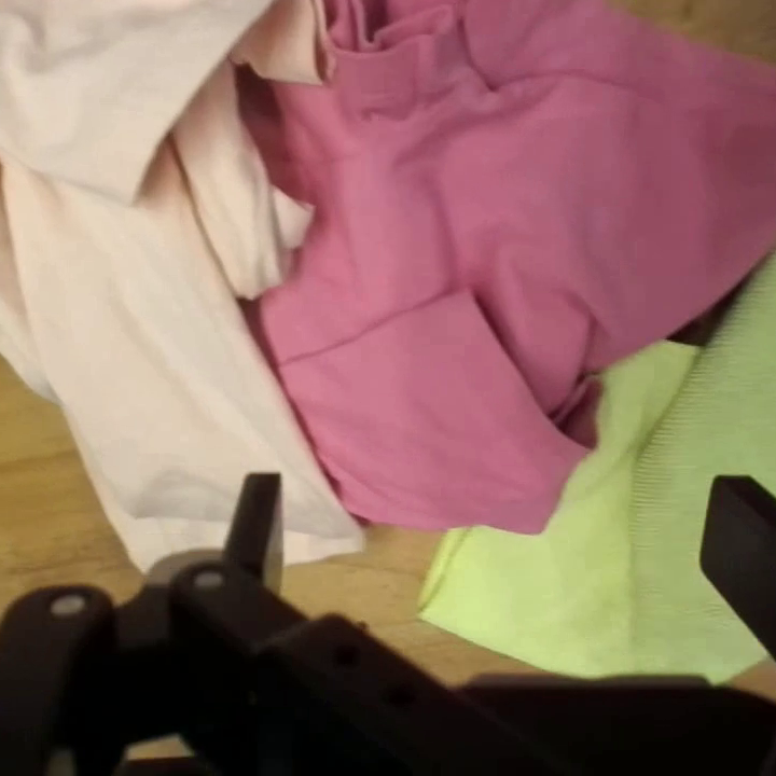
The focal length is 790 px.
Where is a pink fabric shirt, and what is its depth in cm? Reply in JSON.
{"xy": [556, 165], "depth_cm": 24.8}
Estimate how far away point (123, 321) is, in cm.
28.7
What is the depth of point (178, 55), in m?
0.228
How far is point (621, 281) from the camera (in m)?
0.251
